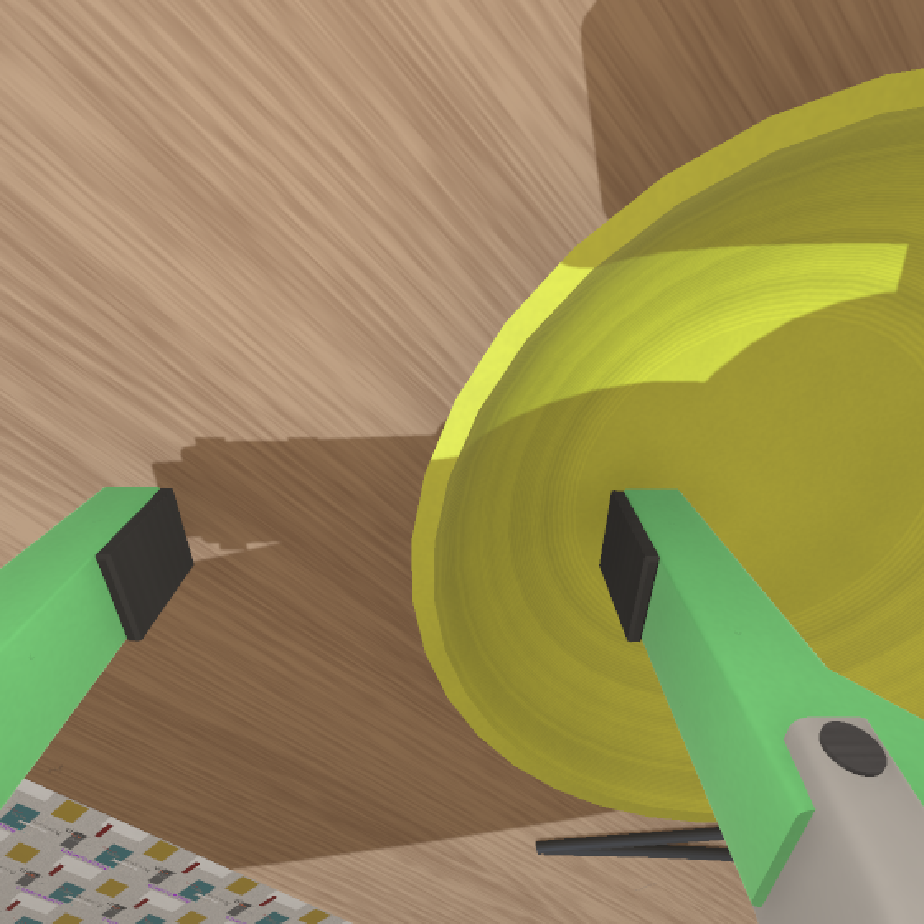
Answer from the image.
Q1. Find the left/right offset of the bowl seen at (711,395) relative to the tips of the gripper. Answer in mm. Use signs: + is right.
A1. 51

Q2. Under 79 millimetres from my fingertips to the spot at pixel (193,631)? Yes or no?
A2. Yes.

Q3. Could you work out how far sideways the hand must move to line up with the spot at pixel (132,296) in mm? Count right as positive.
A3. -38

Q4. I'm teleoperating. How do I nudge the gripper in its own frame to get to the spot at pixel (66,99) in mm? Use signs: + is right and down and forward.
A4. -40, -61, 9

